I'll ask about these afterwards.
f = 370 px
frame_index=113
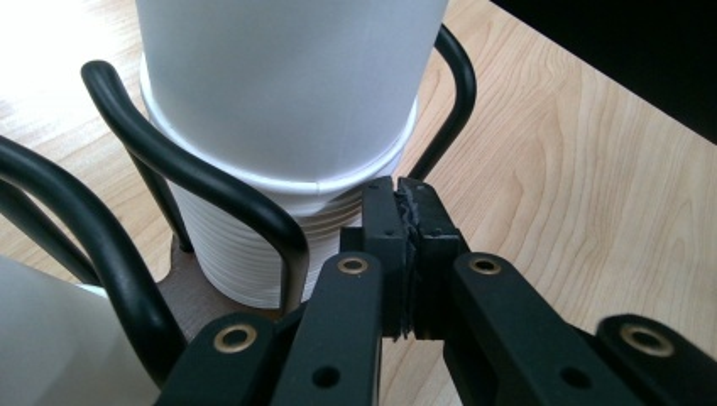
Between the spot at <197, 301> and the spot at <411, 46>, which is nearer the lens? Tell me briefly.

The spot at <411, 46>.

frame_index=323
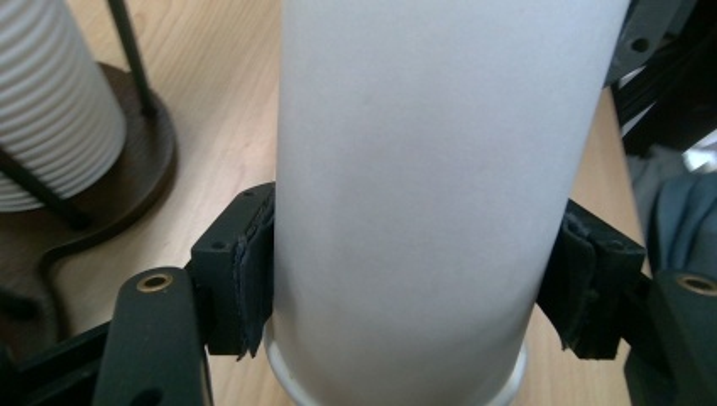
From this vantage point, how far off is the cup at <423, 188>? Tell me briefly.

Around 55 mm.

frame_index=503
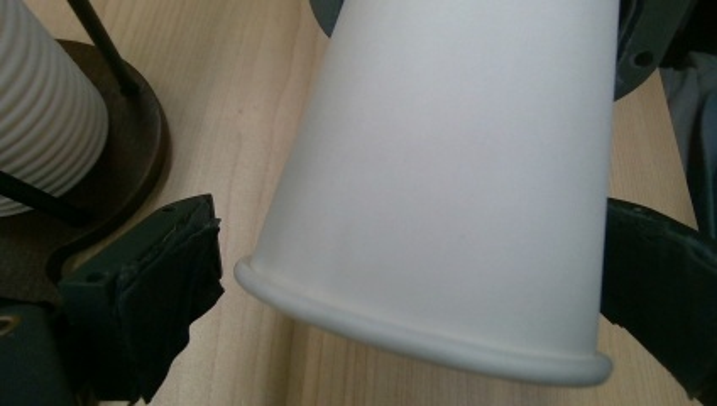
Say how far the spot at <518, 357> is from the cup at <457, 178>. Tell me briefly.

Best guess: 26 mm.

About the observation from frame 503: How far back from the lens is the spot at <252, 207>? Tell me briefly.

I'd say 171 mm.

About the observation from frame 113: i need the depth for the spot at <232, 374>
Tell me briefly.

That's 49 mm.

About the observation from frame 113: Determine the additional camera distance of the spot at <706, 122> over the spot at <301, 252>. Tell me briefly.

It's 425 mm farther away.

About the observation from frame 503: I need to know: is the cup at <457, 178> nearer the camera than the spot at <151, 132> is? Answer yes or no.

yes

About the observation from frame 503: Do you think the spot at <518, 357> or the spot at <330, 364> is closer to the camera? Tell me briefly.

Pretty sure it's the spot at <518, 357>.

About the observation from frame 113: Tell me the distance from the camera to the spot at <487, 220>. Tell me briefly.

243 mm from the camera.

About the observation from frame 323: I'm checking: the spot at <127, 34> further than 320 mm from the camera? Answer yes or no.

no

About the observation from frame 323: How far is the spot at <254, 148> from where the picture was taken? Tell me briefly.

203 mm from the camera.

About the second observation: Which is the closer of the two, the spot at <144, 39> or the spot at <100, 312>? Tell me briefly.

The nearer one is the spot at <100, 312>.

